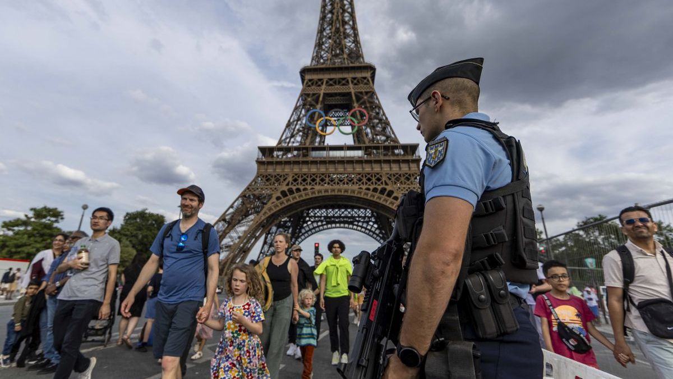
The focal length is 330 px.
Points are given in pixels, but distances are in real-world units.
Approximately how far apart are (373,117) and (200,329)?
74.8 ft

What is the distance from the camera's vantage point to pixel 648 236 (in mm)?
2807

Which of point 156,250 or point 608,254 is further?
point 156,250

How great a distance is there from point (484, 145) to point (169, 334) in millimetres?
3224

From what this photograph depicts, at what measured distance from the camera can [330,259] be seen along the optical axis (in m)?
5.77

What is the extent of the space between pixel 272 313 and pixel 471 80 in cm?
355

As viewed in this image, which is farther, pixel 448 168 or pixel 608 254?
pixel 608 254

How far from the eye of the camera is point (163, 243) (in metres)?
3.59

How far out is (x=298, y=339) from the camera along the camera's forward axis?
450 cm

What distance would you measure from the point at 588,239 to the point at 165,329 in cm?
713

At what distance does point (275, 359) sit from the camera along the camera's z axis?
12.4 feet

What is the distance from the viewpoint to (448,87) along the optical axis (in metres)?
1.57

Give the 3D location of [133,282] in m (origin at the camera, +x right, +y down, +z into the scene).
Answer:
(-3.97, 1.81, 6.46)

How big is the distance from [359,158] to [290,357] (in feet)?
61.7

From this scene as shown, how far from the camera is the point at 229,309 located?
3.41 meters

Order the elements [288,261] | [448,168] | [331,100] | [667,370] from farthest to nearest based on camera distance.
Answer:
[331,100], [288,261], [667,370], [448,168]

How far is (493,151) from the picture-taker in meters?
1.31

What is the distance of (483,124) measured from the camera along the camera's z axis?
1.41 meters

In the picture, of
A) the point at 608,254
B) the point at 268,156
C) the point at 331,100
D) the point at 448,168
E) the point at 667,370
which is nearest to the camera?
the point at 448,168

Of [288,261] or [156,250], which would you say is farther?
[288,261]

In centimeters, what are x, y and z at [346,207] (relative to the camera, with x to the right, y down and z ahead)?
(103, 178, 3272)

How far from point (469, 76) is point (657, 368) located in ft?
9.27

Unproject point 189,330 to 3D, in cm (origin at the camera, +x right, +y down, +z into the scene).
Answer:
(-142, 137, 320)
